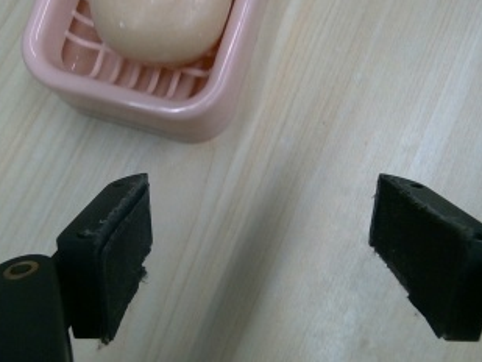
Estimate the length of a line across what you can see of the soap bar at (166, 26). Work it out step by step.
Physical size ≈ 4.8 cm
Opposite edges: (95, 26), (223, 26)
Apparent size = 223 - 95 = 128 px
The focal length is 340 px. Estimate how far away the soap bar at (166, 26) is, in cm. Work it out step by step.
Distance = focal length * physical size / apparent size = 340 * 4.8 / 128 = 12.8 cm
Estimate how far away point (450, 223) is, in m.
0.071
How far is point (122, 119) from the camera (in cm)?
14.7
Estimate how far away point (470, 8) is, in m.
0.162
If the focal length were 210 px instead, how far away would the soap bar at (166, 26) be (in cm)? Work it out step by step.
Distance = focal length * physical size / apparent size = 210 * 4.8 / 128 = 7.9 cm
